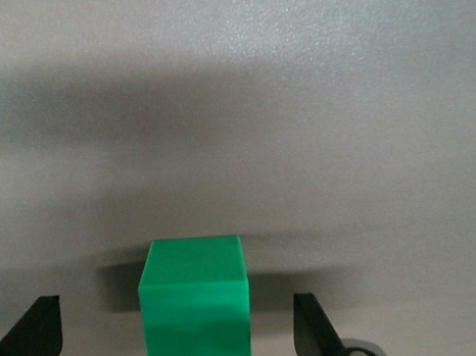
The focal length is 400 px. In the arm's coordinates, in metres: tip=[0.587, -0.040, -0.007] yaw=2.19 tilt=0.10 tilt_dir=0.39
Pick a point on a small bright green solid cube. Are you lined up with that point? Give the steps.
Small bright green solid cube: at (193, 291)
Spot straight below the gripper: (177, 301)
Offset right in the image ≈ 0.008 m
Offset up in the image ≈ 0.027 m
Image right, in the arm's axes = (cos(yaw), sin(yaw)) = (cos(2.19), sin(2.19)) = (-0.580, 0.814)
Image up, in the arm's axes = (-sin(yaw), cos(yaw)) = (-0.814, -0.580)
Move = offset right · image right + offset up · image up = 0.008 · (-0.580, 0.814) + 0.027 · (-0.814, -0.580) = (-0.027, -0.009) m
Target = tip + move = (0.587, -0.040) + (-0.027, -0.009) = (0.560, -0.049) m
Distance to move = √((-0.027)² + (-0.009)²) = 0.028 m
Lined up (within 0.02 m)? 0.028 ≥ 0.02, so no
